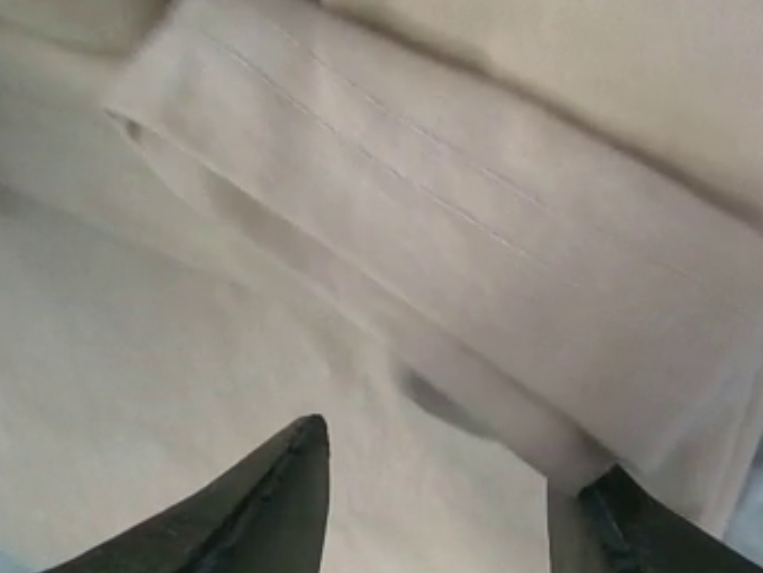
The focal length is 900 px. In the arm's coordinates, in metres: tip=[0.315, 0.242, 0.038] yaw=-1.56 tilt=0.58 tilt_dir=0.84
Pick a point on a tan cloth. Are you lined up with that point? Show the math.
Tan cloth: at (575, 239)
Where the gripper would land: (460, 408)
Error right in the image ≈ 0.022 m
Error up in the image ≈ 0.040 m
Image right, in the arm's axes = (cos(yaw), sin(yaw)) = (cos(-1.56), sin(-1.56)) = (0.011, -1.000)
Image up, in the arm's axes = (-sin(yaw), cos(yaw)) = (1.000, 0.011)
Move = error right × image right + error up × image up = 0.022 × (0.011, -1.000) + 0.040 × (1.000, 0.011) = (0.040, -0.022) m
Target = tip + move = (0.315, 0.242) + (0.040, -0.022) = (0.355, 0.220) m
Length of the move = √(0.040² + (-0.022)²) = 0.046 m
Lined up (within 0.02 m)? 0.046 ≥ 0.02, so no
